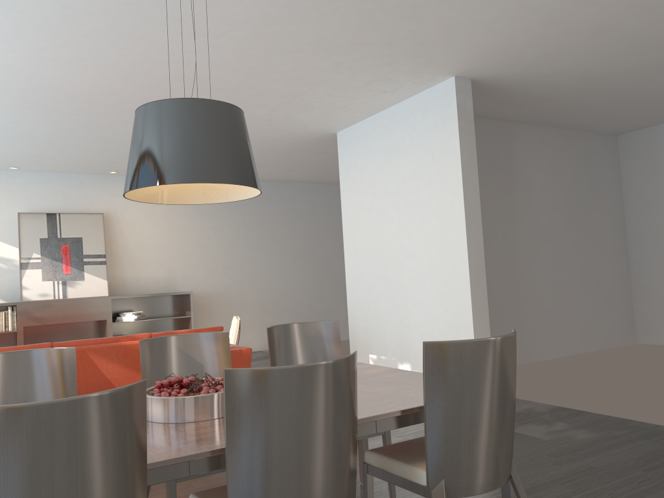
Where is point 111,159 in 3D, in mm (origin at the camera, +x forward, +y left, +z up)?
(8334, 3191, 1229)

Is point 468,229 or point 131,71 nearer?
point 131,71

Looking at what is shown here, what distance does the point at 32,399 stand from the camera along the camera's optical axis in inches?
106

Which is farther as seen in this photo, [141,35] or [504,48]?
[504,48]

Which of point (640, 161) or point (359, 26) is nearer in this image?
point (359, 26)

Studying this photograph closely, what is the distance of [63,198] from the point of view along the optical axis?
905cm

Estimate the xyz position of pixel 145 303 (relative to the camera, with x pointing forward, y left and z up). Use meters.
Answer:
(9.40, 3.05, -0.97)

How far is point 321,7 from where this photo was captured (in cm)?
409

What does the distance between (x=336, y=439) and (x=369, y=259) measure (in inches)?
207

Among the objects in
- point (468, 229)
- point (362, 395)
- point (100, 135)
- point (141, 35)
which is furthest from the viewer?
point (100, 135)

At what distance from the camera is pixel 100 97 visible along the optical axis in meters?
5.69

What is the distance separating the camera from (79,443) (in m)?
1.39

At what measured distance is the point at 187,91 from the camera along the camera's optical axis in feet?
18.6

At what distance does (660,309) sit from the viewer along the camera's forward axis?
825cm

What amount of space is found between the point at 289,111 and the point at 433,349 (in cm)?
491

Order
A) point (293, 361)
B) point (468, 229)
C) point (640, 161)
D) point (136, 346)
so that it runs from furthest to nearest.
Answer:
1. point (640, 161)
2. point (468, 229)
3. point (136, 346)
4. point (293, 361)

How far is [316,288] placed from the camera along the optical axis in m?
11.2

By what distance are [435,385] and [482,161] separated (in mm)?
5593

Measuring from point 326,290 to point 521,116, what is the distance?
538 centimetres

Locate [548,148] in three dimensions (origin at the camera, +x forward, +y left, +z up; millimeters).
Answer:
(7913, -2976, 1310)

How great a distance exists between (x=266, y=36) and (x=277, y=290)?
6.78m

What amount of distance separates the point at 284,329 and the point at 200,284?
22.8 ft

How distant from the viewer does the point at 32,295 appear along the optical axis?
27.5ft
